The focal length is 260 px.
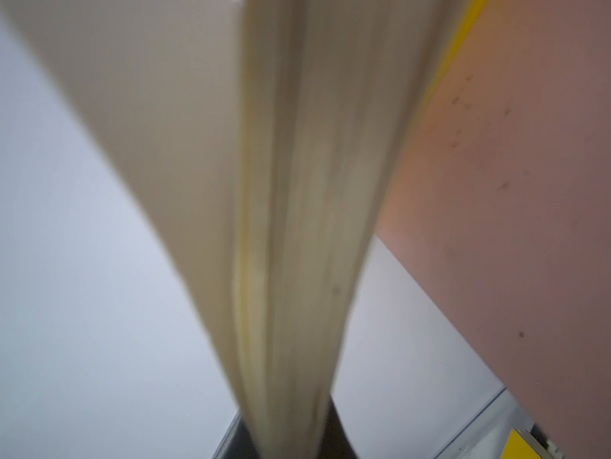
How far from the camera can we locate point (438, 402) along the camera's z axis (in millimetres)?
499

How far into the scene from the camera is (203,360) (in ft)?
1.31

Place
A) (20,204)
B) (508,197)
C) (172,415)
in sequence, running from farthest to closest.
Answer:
(172,415) → (20,204) → (508,197)

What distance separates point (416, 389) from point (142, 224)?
512mm

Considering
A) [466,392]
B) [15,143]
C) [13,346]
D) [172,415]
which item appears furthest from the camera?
[466,392]

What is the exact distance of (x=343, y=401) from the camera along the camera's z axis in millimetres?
473

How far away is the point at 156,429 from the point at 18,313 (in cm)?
28.5

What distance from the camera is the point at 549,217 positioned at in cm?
11.4

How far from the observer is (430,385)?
0.48 meters

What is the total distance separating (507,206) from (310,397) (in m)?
0.12

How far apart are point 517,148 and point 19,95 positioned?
0.43 metres

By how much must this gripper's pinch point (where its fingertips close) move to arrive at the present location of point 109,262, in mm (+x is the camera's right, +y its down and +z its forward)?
(-250, -7, 225)

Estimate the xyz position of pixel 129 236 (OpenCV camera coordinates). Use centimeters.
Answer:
(-22.4, 0.8, 31.1)

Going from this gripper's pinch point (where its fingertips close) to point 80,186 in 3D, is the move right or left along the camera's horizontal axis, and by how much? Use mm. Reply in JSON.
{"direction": "left", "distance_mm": 256}

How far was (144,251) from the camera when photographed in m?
0.32

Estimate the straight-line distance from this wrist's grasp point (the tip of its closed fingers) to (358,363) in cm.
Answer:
39.0

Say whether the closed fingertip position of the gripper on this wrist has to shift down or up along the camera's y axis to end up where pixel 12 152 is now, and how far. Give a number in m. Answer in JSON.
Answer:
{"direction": "up", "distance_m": 0.128}

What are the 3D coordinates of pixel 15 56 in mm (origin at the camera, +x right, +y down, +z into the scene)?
(-288, -161, 230)

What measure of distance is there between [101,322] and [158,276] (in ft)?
0.38

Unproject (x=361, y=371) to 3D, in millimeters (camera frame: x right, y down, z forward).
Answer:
(91, 222, 448)

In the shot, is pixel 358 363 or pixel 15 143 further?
pixel 358 363

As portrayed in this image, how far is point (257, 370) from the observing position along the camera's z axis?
8.2 cm

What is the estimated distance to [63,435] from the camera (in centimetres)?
43.4

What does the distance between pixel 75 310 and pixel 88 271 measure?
66 mm

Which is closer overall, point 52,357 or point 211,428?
point 52,357

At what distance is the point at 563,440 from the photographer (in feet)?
0.29

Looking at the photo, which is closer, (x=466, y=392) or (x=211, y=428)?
(x=211, y=428)
